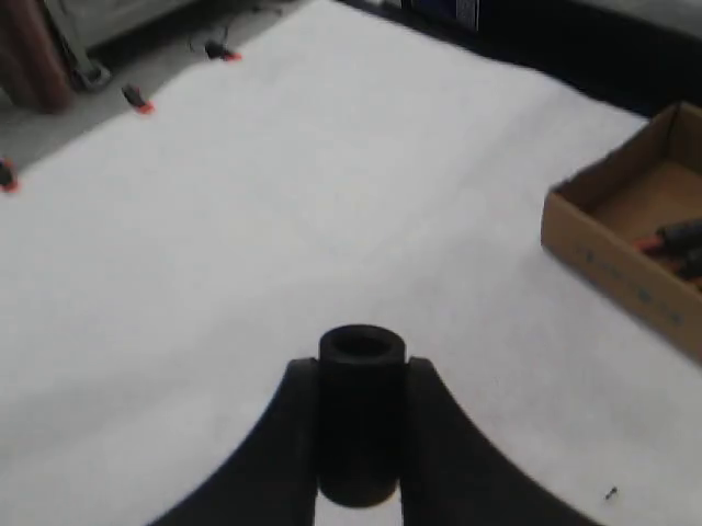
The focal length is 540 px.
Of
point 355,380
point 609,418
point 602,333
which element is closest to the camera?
point 355,380

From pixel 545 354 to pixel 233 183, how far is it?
325 millimetres

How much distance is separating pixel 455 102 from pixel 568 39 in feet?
0.466

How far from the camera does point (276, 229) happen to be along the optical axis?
1.561 ft

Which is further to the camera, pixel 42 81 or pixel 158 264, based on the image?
pixel 42 81

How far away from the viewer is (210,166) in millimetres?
549

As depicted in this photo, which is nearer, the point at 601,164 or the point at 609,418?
the point at 609,418

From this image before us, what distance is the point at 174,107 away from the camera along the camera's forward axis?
630 millimetres

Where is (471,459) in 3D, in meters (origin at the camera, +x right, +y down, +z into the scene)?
(0.016, 0.031, 0.077)

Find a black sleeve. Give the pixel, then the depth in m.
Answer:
(360, 423), 0.101 m

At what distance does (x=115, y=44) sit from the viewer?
8.002ft

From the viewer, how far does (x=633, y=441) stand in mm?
318

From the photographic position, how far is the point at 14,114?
217.6 centimetres

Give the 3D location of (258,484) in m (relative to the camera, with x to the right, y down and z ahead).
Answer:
(-0.013, 0.032, 0.071)

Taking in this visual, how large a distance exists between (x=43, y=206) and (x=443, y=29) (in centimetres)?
51.4

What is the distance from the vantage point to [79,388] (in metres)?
0.399

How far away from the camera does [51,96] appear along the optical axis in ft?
7.234

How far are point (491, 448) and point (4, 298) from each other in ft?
1.662
